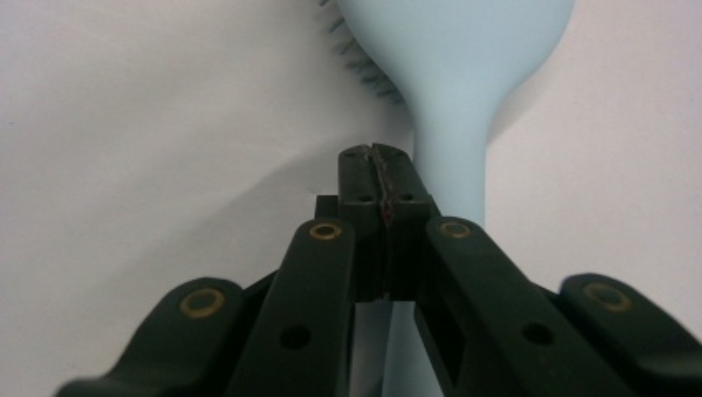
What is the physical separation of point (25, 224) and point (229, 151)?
0.060m

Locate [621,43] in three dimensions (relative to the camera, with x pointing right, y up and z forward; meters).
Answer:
(0.104, 0.060, 0.138)

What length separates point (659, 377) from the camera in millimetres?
42

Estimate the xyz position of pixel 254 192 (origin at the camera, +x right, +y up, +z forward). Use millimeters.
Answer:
(-31, 2, 113)

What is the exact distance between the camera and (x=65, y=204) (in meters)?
0.104

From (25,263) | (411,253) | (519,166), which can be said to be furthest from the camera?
(519,166)

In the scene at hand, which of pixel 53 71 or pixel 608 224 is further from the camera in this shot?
pixel 608 224

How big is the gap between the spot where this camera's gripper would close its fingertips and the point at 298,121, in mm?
31

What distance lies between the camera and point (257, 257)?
0.113 metres

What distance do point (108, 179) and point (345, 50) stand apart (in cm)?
8.4

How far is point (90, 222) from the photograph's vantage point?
0.345 feet

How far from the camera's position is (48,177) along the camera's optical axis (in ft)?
0.340

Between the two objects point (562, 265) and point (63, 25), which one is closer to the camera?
point (63, 25)

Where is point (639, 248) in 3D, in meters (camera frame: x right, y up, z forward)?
(0.110, -0.019, 0.136)

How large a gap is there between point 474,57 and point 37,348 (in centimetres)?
14.1

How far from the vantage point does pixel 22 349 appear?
10.1cm

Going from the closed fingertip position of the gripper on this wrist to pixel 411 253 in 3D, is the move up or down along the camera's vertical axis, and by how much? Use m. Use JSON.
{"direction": "down", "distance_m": 0.017}

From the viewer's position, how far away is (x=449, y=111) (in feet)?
0.272

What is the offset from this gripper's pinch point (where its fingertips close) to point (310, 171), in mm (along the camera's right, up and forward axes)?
(-18, 4, 9)

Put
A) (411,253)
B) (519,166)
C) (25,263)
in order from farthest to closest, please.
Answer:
(519,166)
(25,263)
(411,253)

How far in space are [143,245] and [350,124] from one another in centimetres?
7.4

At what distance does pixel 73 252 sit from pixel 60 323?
0.81 inches

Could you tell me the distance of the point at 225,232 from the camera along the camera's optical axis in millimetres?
111

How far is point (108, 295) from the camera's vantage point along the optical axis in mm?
105

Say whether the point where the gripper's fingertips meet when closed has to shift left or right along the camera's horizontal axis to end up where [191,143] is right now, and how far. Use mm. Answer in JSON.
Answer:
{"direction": "left", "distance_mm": 54}

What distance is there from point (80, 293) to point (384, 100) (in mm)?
111

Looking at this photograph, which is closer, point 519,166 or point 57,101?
point 57,101
